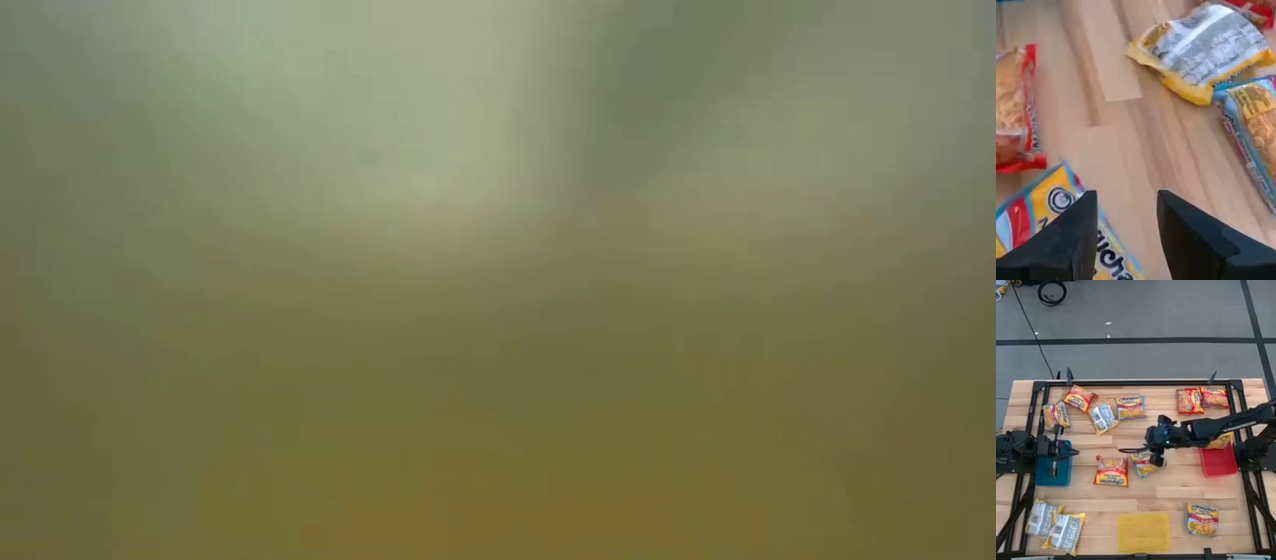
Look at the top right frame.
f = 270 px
For the blue-edged packet at <1039, 214>, give the up-or-down offset from the gripper's boresight in the wrist image. [centimetres] -> down by 5.2 centimetres
Compared with the jaws, is the blue-edged packet at <1039, 214> on the left or the right? -> left
After going 9.8 centimetres forward, am I still short of the blue-edged packet at <1039, 214>? -> nope
